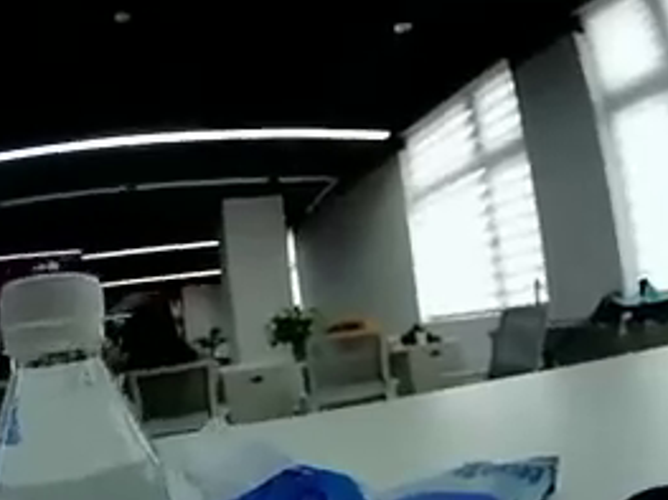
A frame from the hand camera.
* **estimated 3D distance, the spot at column 554, row 59 to the spot at column 499, row 217:** 137 cm
* **the spot at column 486, row 265 to the spot at column 36, row 437 dist:** 444 cm
* **Euclidean distance the spot at column 323, row 447 to the spot at column 313, row 181:** 572 cm
* **depth of the spot at column 580, row 465:** 44 cm
* **deeper object, the spot at column 36, row 437 vs the spot at column 313, row 181:** The spot at column 313, row 181
* **larger camera distance the spot at column 499, row 217 or the spot at column 554, row 59:** The spot at column 499, row 217
* **depth reading for the spot at column 486, row 265:** 435 cm
* **the spot at column 323, row 447 observed depth:** 69 cm
